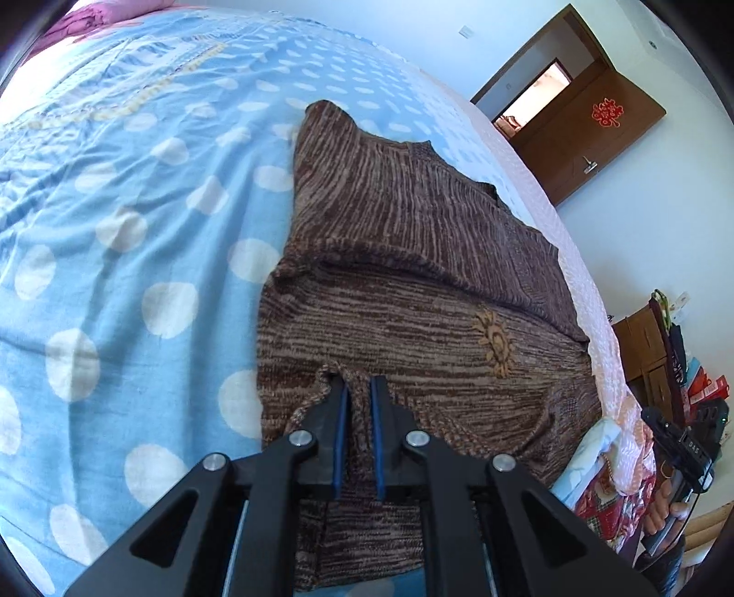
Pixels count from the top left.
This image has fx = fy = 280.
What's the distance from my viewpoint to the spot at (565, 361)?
255 mm

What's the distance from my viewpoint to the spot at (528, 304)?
233 mm

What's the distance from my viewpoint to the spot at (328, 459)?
73 mm

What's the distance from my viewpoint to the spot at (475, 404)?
156 mm

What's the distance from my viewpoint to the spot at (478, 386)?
162 mm

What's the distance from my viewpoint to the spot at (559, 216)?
1863 mm

